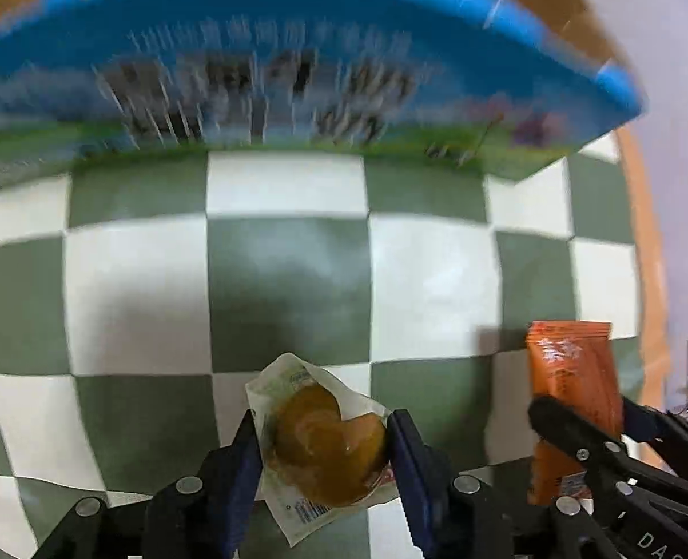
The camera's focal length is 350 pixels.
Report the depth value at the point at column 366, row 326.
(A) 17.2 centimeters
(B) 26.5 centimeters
(A) 17.2 centimeters
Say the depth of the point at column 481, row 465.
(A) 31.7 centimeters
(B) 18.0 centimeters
(B) 18.0 centimeters
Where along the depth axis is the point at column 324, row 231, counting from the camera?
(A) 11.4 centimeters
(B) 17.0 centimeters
(B) 17.0 centimeters
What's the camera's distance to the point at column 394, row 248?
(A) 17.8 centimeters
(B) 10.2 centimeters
(A) 17.8 centimeters
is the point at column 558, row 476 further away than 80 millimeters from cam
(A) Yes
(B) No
(A) Yes
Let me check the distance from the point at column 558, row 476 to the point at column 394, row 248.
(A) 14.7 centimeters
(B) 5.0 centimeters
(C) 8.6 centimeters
(A) 14.7 centimeters
